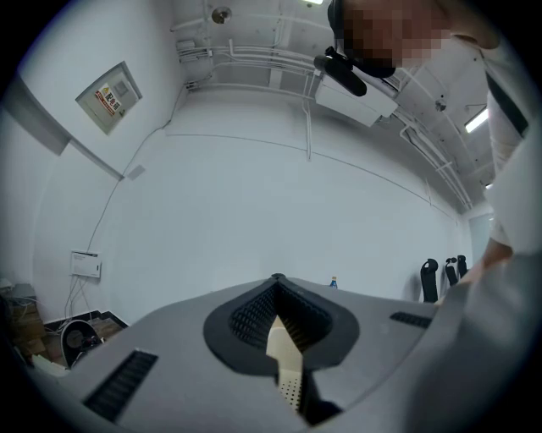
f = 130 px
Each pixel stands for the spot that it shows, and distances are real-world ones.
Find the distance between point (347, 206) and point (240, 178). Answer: 40.7 inches.
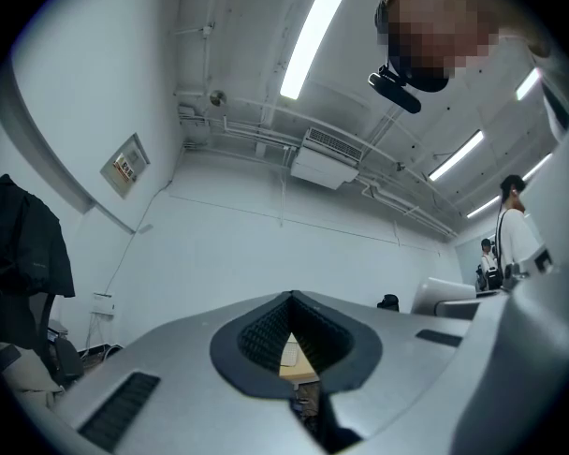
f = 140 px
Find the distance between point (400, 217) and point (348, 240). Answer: 79.4 inches.
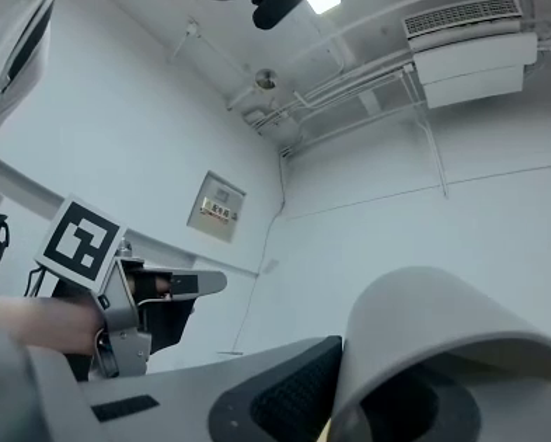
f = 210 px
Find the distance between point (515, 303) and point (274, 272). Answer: 81.5 inches.
